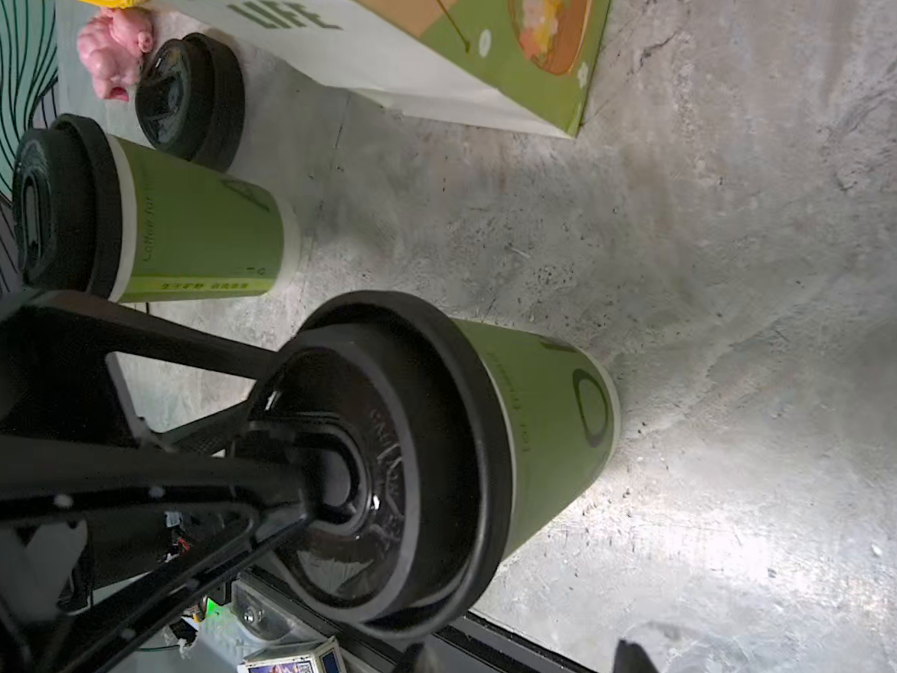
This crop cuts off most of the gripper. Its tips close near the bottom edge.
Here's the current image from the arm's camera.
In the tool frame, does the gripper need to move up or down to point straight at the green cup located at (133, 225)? Shift up.
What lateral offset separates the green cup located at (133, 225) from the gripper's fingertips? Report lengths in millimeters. About 182 mm left, I think.
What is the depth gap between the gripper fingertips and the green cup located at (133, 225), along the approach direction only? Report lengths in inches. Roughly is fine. Approx. 8 in.
